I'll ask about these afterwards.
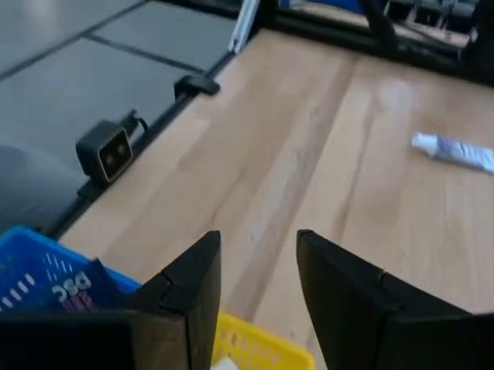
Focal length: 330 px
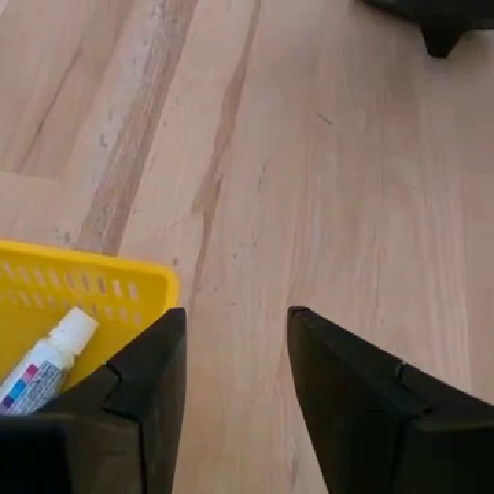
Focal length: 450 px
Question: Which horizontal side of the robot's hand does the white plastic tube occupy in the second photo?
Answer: Left

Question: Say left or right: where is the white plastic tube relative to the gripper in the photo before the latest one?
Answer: Right

